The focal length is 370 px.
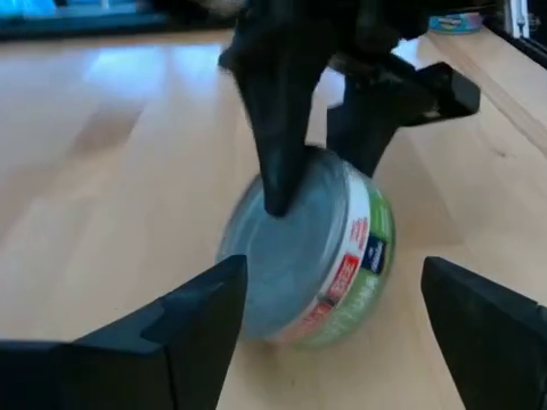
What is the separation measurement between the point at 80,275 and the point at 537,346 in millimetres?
221

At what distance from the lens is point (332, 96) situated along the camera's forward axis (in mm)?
355

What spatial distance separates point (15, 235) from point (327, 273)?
219mm

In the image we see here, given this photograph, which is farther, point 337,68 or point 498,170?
point 498,170

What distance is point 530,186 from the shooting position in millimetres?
236

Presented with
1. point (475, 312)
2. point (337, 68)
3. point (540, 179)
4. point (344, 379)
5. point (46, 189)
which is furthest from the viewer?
point (46, 189)

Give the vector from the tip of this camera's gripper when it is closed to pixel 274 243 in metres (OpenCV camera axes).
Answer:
(-0.018, -0.004, 0.049)

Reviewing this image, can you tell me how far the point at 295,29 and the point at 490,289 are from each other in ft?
0.382

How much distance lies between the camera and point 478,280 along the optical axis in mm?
84

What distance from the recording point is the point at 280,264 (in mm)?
148

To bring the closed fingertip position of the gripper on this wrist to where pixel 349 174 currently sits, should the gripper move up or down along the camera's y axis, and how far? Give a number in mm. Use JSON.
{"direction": "up", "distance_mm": 32}

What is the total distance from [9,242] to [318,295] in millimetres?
214

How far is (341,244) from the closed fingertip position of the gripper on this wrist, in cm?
2.3

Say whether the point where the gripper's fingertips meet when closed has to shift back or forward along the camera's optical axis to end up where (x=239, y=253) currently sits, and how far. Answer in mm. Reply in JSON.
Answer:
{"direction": "forward", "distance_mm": 62}

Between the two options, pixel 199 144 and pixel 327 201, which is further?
pixel 199 144

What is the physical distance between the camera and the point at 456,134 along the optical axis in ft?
0.946

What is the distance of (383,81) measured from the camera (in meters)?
0.188

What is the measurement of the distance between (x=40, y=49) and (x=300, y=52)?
491 millimetres

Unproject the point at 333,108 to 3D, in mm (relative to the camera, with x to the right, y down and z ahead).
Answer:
(35, -56, 214)

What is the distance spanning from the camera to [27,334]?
191 millimetres

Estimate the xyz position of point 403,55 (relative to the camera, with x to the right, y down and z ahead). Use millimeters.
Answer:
(153, -176, 422)

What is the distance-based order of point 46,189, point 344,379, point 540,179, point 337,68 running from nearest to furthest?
1. point 344,379
2. point 337,68
3. point 540,179
4. point 46,189

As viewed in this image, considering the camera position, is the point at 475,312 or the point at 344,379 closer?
the point at 475,312

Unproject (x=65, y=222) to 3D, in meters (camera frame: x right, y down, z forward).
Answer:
(-0.136, 0.012, 0.252)

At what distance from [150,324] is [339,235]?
80mm

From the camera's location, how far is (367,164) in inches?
7.16

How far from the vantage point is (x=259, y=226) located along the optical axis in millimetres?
169
